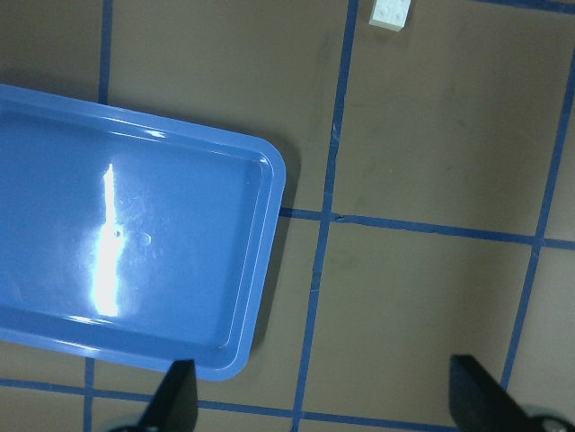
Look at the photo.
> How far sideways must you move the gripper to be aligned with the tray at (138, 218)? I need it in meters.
left 0.176 m
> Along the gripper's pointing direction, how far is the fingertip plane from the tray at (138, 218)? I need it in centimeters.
around 29.7 cm
